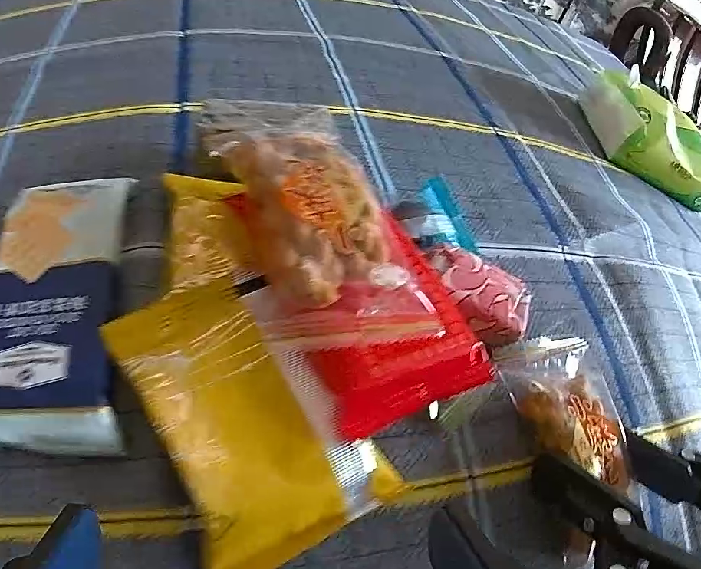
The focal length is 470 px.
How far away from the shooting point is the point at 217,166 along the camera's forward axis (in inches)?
8.03

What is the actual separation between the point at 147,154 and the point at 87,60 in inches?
5.06

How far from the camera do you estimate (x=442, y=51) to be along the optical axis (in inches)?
14.92

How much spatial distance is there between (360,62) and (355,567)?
319 mm

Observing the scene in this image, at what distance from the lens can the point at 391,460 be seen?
0.524ft

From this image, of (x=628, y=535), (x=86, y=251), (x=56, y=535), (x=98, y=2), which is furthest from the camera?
(x=98, y=2)

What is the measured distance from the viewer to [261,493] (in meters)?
0.12

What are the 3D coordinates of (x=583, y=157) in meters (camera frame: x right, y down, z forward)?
(0.188, -0.108, 0.340)

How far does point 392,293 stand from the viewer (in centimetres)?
15.2

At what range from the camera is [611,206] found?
0.31 m

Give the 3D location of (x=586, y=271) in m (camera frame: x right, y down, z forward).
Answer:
(0.139, -0.014, 0.255)

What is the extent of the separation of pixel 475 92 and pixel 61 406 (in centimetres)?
34.7

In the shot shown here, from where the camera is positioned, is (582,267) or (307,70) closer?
(582,267)

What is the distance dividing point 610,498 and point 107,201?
0.730 feet

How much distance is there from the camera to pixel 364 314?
14.5cm

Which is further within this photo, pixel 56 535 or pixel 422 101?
pixel 422 101

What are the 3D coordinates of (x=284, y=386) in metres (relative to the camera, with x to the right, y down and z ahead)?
(-0.021, 0.032, 0.145)

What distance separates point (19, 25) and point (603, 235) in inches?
18.97

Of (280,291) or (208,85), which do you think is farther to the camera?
(208,85)

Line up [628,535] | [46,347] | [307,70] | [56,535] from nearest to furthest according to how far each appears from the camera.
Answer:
[56,535] → [628,535] → [46,347] → [307,70]

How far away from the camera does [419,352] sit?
15.2cm

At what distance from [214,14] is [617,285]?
350 millimetres

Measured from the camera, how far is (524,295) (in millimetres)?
197
